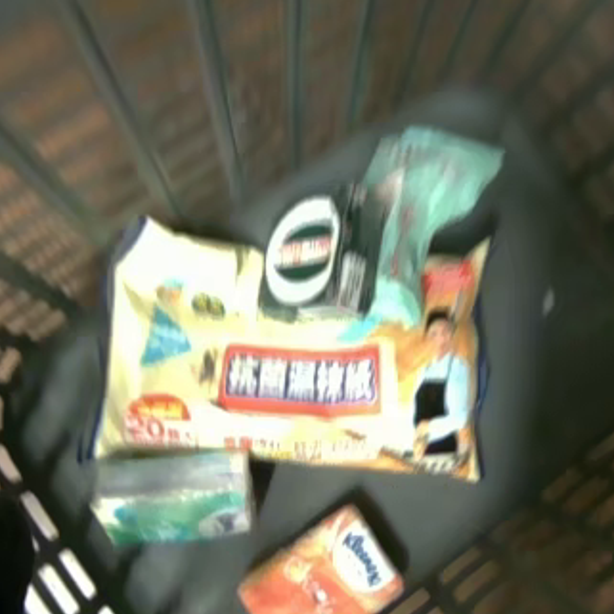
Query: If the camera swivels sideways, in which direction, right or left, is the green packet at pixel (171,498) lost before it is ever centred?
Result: right
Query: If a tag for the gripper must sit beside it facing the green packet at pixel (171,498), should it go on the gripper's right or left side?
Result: left
